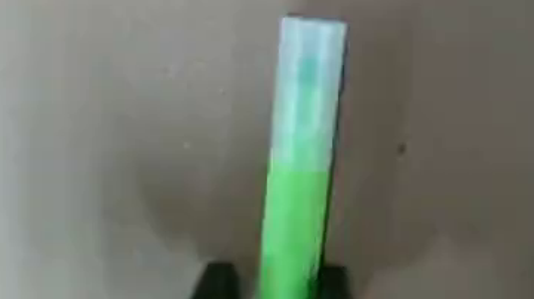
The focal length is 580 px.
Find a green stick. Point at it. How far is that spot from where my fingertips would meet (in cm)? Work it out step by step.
Where the fingertips would meet: pixel (274, 295), depth ≈ 15.6 cm
Green stick: pixel (310, 42), depth ≈ 13.0 cm
Forward = object depth - fingertip depth = 13.0 - 15.6 = -2.6 cm
Right of the fingertips ≈ 1.0 cm
Down from the fingertips ≈ -6.6 cm
Total distance = sqrt(forward^2 + right^2 + down^2) = sqrt((-2.6)^2 + 1.0^2 + (-6.6)^2) = 7.2 cm
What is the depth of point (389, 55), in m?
0.138
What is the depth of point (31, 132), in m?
0.144
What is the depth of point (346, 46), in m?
0.134
